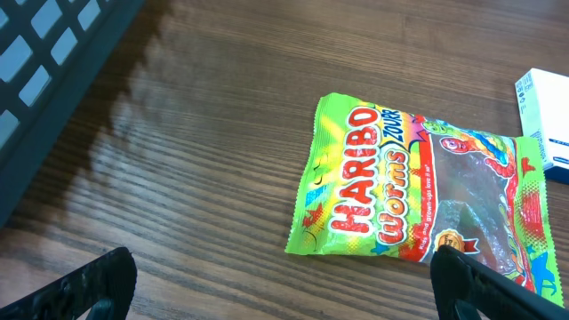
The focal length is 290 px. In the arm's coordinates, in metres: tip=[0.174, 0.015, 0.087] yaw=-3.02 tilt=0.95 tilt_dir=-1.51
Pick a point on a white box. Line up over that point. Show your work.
White box: at (542, 87)
Spot straight below the gripper: (270, 287)
Gap right in the image ≈ 0.240 m
Gap up in the image ≈ 0.166 m
Image right, in the arm's axes = (cos(yaw), sin(yaw)) = (cos(-3.02), sin(-3.02)) = (-0.993, -0.121)
Image up, in the arm's axes = (-sin(yaw), cos(yaw)) = (0.121, -0.993)
Move = gap right × image right + gap up × image up = 0.240 × (-0.993, -0.121) + 0.166 × (0.121, -0.993) = (-0.218, -0.194) m
Target = tip + move = (0.174, 0.015) + (-0.218, -0.194) = (-0.044, -0.179) m
Distance to move = √((-0.218)² + (-0.194)²) = 0.292 m
Lined up before the move (within 0.02 m)? 0.292 ≥ 0.02, so no
